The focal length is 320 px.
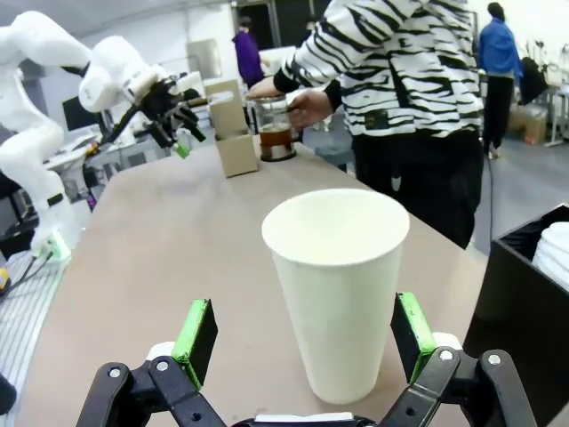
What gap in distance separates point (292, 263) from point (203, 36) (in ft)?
21.831

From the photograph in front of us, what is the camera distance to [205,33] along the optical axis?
17.952ft

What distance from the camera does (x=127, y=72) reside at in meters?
0.588

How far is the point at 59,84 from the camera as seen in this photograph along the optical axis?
4756 millimetres

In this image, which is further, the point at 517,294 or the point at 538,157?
the point at 538,157

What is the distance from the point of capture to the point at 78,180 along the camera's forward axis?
7.039 feet

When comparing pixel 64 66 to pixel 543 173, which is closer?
pixel 64 66

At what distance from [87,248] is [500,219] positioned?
2.359 m

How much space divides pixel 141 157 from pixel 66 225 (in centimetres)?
162.3

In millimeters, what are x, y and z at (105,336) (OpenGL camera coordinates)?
(-225, -144, -347)

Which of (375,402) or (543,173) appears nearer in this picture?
(375,402)

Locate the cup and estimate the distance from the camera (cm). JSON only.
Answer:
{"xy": [339, 284], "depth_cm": 16.2}

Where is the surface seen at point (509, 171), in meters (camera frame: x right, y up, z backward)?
(2.221, 0.504, -2.614)

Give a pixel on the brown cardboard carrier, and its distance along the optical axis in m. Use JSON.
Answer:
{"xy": [236, 142], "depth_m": 0.734}

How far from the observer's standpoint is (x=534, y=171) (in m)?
2.530

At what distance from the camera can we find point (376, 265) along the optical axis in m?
0.159

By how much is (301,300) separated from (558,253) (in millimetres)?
171

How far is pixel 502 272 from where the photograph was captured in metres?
0.177

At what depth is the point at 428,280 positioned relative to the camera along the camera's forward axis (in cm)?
36.0
